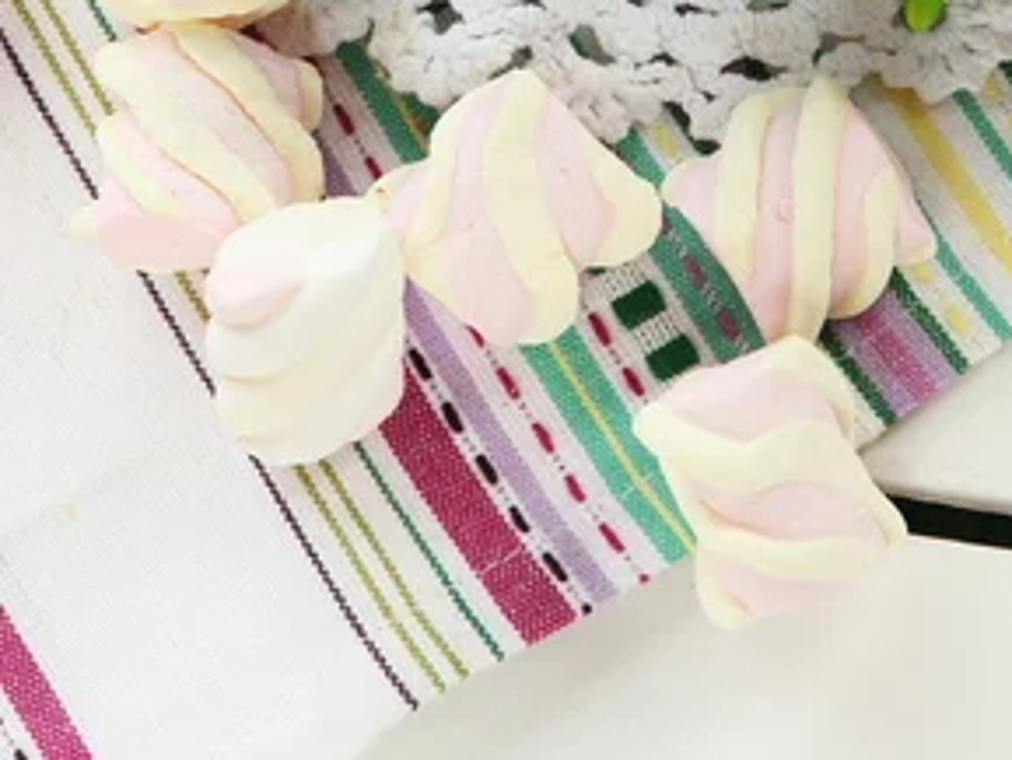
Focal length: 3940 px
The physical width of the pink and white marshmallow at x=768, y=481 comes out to three centimetres.
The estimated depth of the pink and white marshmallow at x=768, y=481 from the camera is fifty-nine centimetres.
